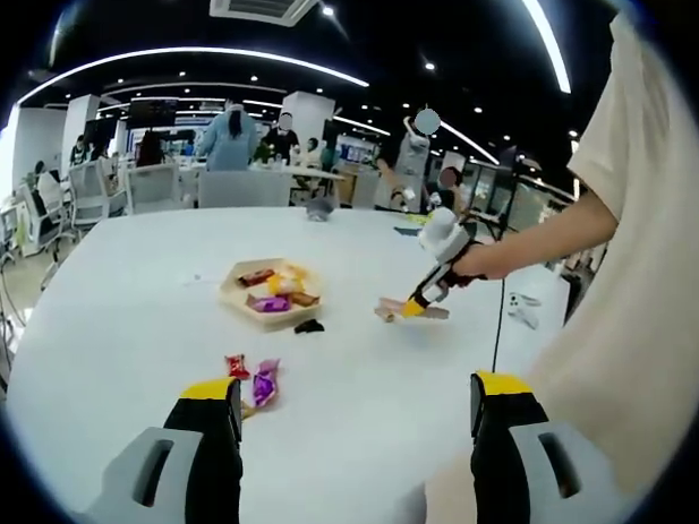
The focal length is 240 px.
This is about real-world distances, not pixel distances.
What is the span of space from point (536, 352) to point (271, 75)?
19.362 ft

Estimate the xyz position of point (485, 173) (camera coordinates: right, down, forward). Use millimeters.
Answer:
(3309, -2172, 4902)

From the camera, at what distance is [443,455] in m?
0.21

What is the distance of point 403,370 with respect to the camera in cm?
34.9

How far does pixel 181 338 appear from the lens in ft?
0.97

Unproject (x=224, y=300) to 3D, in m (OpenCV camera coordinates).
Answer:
(-0.238, 0.072, 0.410)

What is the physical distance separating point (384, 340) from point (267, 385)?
0.23m

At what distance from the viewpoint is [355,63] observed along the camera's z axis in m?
3.21

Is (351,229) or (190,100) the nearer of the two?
(351,229)

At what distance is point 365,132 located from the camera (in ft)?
17.70

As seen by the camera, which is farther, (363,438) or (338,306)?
(338,306)

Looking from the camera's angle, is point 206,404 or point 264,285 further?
point 264,285

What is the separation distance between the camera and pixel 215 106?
14.616 feet

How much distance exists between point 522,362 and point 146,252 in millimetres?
972

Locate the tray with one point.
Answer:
(233,291)

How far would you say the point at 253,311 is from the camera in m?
0.37

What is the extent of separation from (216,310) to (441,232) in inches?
15.90

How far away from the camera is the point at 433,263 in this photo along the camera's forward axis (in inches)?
32.45
